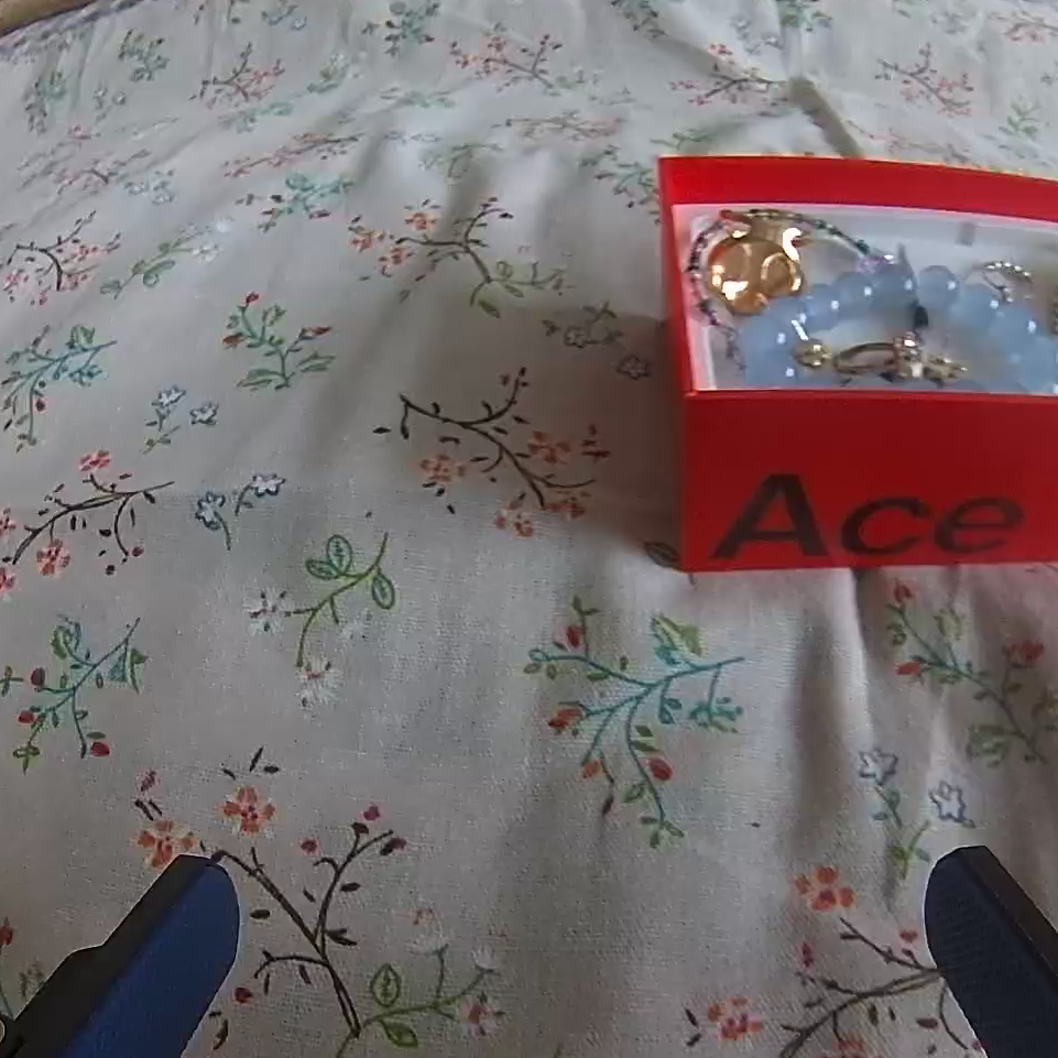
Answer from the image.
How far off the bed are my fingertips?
23 mm
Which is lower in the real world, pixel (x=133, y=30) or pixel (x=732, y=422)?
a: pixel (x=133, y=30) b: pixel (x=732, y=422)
a
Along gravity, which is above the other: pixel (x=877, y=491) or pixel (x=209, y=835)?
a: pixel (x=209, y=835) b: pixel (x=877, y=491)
b
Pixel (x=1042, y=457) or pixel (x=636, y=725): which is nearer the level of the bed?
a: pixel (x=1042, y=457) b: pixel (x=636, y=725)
b
